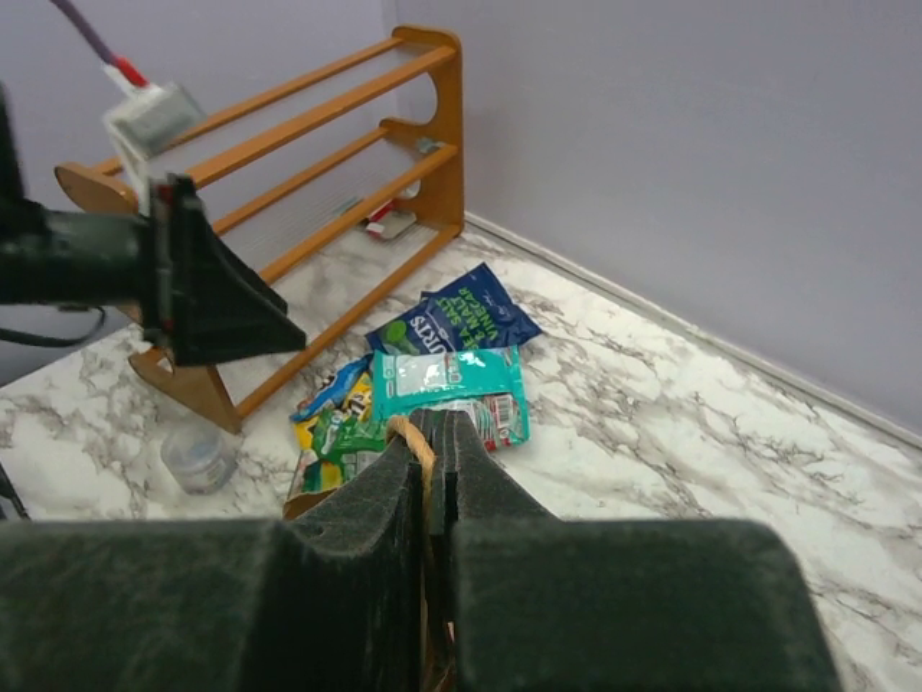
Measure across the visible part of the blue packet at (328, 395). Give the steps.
Actual span ≈ 10.9 cm
Edge pixels: (300, 421), (371, 358)
Apparent span = √((371 - 300)² + (421 - 358)²) = 95 px
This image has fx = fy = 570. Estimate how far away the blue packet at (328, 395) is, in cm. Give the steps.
Depth = focal length × actual span / apparent span = 570 × 10.9 / 95 = 65.4 cm
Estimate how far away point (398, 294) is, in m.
0.829
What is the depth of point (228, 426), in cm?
64.0
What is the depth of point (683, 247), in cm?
73.1
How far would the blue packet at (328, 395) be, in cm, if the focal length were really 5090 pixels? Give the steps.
Depth = focal length × actual span / apparent span = 5090 × 10.9 / 95 = 584.0 cm
